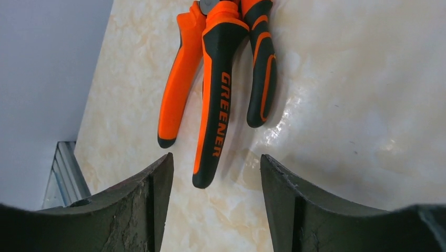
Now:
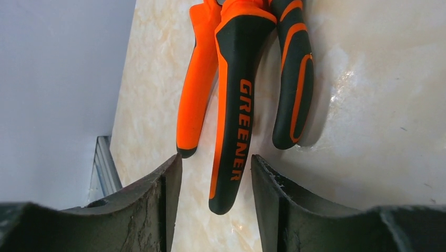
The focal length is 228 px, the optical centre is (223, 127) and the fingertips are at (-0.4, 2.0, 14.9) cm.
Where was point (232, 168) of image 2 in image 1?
[214, 145]
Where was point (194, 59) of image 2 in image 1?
[179, 57]
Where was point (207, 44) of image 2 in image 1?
[191, 46]
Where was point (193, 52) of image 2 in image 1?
[178, 52]
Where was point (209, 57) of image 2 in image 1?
[192, 57]
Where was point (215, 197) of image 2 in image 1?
[199, 171]
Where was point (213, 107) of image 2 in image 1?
[192, 102]
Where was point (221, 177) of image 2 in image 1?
[204, 154]
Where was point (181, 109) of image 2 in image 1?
[164, 103]
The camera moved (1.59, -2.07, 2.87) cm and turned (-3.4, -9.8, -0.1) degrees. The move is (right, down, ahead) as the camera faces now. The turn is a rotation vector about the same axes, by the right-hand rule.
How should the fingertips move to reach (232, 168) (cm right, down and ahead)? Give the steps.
In image 1: (214, 145)
Lens distortion: small
Corrected for the turn = (214, 145) rotated by (3.4, 9.8, 0.1) degrees = (253, 132)
Disparity in y = 132 - 168 = -36 px
Pixels from centre = 132 - 127 = 5 px
Depth = (focal length · move down - pixels from centre · move ahead) / disparity = (228 · (-2.07) - 5 · 2.87) / (-36) = (-471.96 - 14.35) / (-36) = -486.31 / (-36) = 13.5 cm
Right of the camera = (x - centre x) · depth / focal length = (232 - 223) · 13.5 / 228 = 0.5 cm
Down from the camera = (y - centre y) · depth / focal length = (168 - 127) · 13.5 / 228 = 2.4 cm
From the fingertips = (right, down, depth) - fingertips = (0.5, 2.4, 13.5) - (-0.4, 2.0, 14.9) = (0.9, 0.4, -1.4) cm
Between the fingers? yes
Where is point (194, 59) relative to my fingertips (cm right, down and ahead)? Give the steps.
In image 1: (179, 57)
Lens distortion: small
Corrected for the turn = (179, 57) rotated by (3.4, 9.8, 0.1) degrees = (218, 43)
Disparity in x = 218 - 194 = 24 px
Pixels from centre = 218 - 223 = -5 px
Depth = (focal length · move right - pixels from centre · move ahead) / disparity = (228 · 1.59 - (-5) · 2.87) / 24 = (362.52 - (-14.35)) / 24 = 376.87 / 24 = 15.7 cm
Right of the camera = (x - centre x) · depth / focal length = (194 - 223) · 15.7 / 228 = -2.0 cm
Down from the camera = (y - centre y) · depth / focal length = (59 - 127) · 15.7 / 228 = -4.7 cm
From the fingertips = (right, down, depth) - fingertips = (-2.0, -4.7, 15.7) - (-0.4, 2.0, 14.9) = (-1.6, -6.7, 0.8) cm
Between the fingers? no
